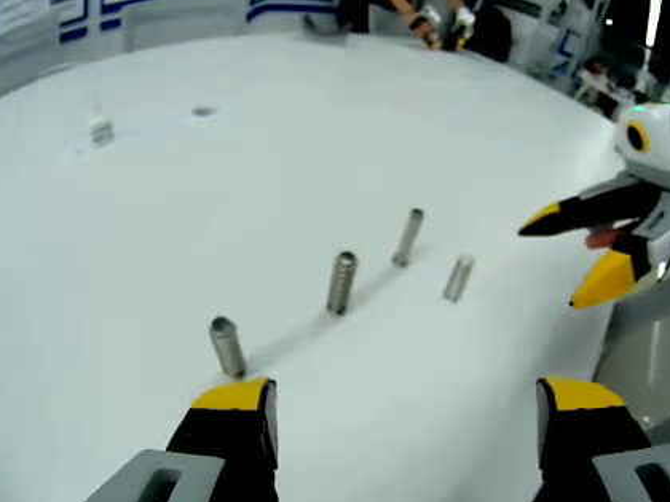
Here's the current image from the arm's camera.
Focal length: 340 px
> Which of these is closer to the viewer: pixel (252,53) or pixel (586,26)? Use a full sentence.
Of pixel (252,53) and pixel (586,26), the one in front from the camera's view is pixel (252,53).
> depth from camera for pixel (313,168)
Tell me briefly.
Pixel (313,168) lies at roughly 394 millimeters from the camera.
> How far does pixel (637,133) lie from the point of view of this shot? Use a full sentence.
From where the picture was taken, pixel (637,133) is about 164 millimeters away.
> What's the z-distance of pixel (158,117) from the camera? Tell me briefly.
By my estimate, pixel (158,117) is 447 millimeters from the camera.
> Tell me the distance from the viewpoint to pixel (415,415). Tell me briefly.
The distance from the camera to pixel (415,415) is 202 millimeters.
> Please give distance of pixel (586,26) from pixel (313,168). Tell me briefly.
The Euclidean distance from pixel (586,26) to pixel (313,168) measures 3440 millimeters.
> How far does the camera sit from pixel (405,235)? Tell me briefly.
The distance between the lens and pixel (405,235) is 275 millimeters.
